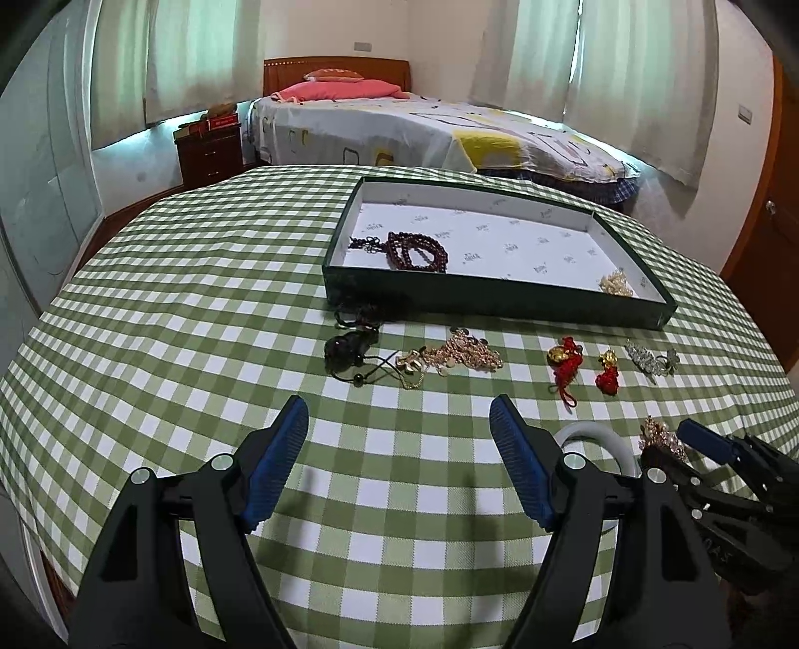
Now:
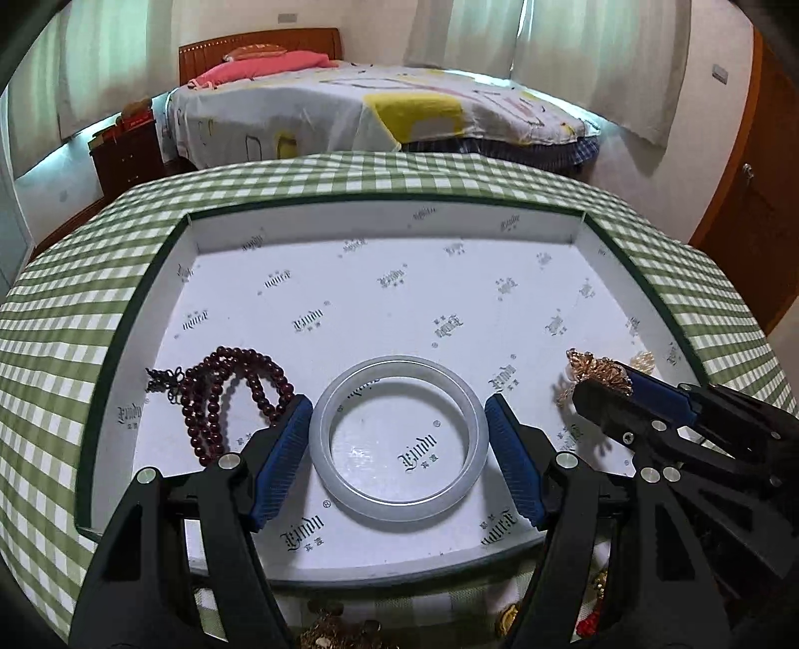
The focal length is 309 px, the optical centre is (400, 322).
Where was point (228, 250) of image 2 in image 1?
[383, 203]
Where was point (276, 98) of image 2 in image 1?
[377, 121]
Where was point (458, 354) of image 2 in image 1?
[517, 257]
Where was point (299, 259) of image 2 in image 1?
[430, 213]
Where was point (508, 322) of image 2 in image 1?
[542, 252]
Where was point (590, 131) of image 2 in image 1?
[630, 173]
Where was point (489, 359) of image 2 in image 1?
[533, 261]
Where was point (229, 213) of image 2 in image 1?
[389, 182]
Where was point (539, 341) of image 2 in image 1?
[559, 262]
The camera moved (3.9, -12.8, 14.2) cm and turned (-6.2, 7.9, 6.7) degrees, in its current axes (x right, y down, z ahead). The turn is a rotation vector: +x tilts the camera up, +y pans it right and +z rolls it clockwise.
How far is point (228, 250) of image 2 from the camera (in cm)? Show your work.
In image 1: (383, 203)
Lens distortion: too large to triangulate
Depth ≈ 20.1 cm
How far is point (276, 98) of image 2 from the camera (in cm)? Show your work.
In image 1: (377, 121)
Lens distortion: too large to triangulate
Depth ≈ 47.7 cm
